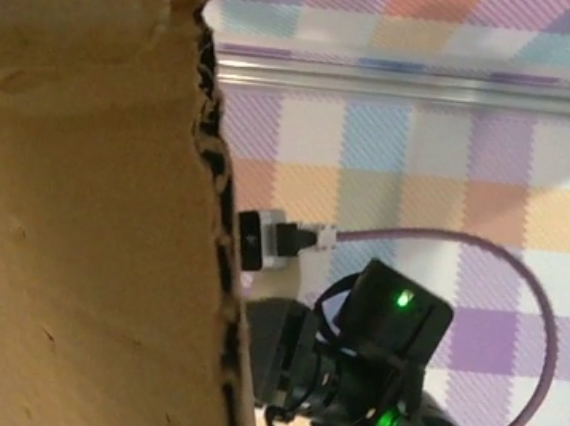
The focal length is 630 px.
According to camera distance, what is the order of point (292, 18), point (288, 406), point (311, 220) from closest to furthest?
1. point (288, 406)
2. point (292, 18)
3. point (311, 220)

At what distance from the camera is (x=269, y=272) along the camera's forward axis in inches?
16.37

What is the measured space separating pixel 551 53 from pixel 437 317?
1.554 ft

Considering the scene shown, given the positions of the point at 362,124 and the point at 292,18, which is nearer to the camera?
the point at 292,18

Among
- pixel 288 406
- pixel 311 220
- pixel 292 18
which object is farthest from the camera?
pixel 311 220

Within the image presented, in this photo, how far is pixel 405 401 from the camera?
432 millimetres

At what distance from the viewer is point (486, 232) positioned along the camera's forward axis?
0.879 meters

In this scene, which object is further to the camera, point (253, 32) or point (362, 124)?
point (362, 124)

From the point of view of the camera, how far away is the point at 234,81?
869 mm

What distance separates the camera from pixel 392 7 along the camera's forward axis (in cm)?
68.9

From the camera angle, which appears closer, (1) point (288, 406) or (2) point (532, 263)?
(1) point (288, 406)

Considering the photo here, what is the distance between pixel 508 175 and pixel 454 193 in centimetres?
7.9

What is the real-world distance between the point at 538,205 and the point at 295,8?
1.439ft

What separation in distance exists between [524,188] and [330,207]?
270 mm

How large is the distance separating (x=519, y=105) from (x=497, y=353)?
339 mm

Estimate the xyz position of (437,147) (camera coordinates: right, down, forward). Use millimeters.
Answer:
(209, -89, 889)

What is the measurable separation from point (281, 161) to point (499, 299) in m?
0.356

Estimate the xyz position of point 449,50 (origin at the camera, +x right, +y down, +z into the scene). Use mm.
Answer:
(197, -194, 786)

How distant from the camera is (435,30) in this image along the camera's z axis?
738mm

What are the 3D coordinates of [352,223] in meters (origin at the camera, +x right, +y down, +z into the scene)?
(0.092, 0.016, 0.873)

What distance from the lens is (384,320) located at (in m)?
0.428

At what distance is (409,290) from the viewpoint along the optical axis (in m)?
0.428

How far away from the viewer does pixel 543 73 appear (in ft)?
2.748
